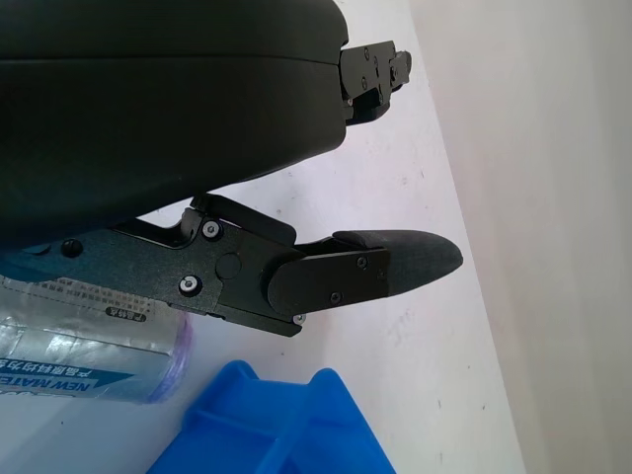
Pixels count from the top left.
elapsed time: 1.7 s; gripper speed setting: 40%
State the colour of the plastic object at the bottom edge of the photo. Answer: It is bright blue.
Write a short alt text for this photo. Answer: A black robotic gripper reaches over a white surface, with plastic-wrapped packaging and a plastic object below it.
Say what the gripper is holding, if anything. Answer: The gripper isn't visibly holding anything; its jaws are open over the white surface.
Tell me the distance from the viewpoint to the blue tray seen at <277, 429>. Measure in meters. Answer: 0.147
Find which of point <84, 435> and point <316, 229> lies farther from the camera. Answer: point <316, 229>
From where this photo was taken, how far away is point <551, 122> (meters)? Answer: 0.403
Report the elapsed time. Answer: 1.7 s
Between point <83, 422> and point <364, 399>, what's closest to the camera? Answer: point <83, 422>
